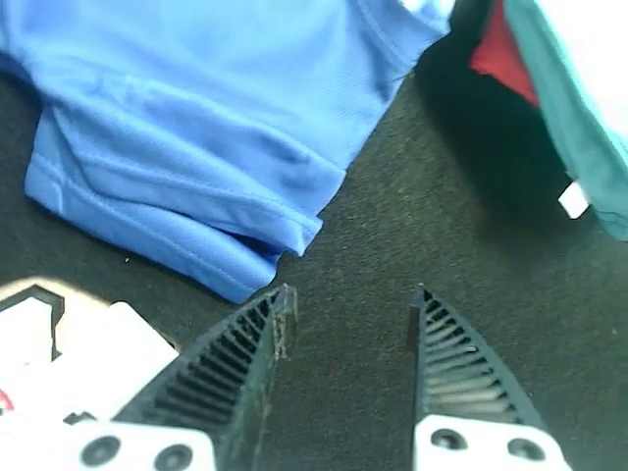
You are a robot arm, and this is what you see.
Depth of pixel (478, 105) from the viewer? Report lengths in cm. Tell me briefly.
Pixel (478, 105) sits about 24.7 centimetres away.
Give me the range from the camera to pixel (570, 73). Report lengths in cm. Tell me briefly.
18.8 centimetres, roughly.
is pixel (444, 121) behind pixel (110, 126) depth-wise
yes
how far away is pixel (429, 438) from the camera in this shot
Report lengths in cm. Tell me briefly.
Around 7.6 centimetres.
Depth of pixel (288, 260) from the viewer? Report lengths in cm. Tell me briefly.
The camera is 23.0 centimetres from pixel (288, 260).
